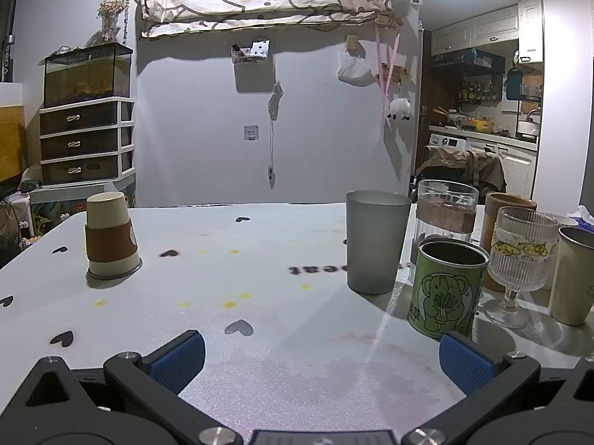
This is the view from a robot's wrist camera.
Ignore everything else; how wide is the frosted grey tumbler? Measure in millimeters.
64 mm
Tell me the distance between the paper cup near (109, 237) and the green cup near (451, 267). Measure in millimeters.
404 mm
What's the end-to-end length of the frosted grey tumbler? Measure in millimeters.
124 mm
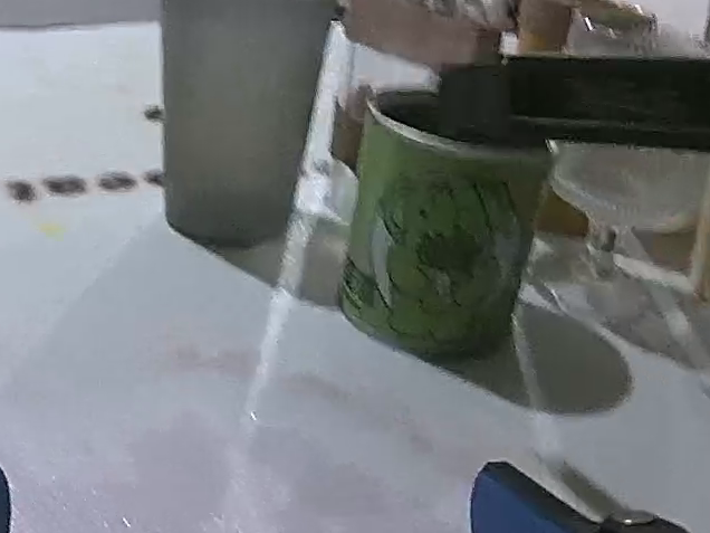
Ignore everything else; how wide is the green can-shaped cup? Measure in millimeters.
65 mm
Tell me the distance between the frosted grey tumbler near (245, 36) and the green can-shaped cup near (443, 212). Measure in millimeters.
106 mm
